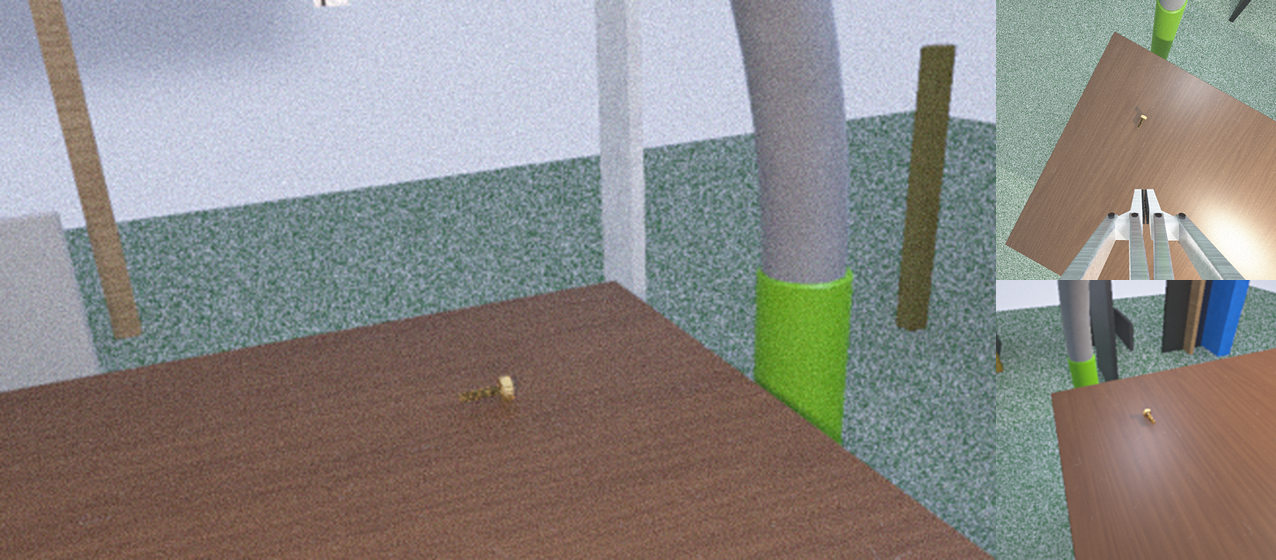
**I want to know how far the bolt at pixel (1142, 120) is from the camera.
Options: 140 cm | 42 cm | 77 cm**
42 cm

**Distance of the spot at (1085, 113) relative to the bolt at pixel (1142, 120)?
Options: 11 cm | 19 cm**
19 cm

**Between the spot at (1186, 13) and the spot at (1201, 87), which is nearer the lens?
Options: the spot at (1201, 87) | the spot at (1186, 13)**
the spot at (1201, 87)

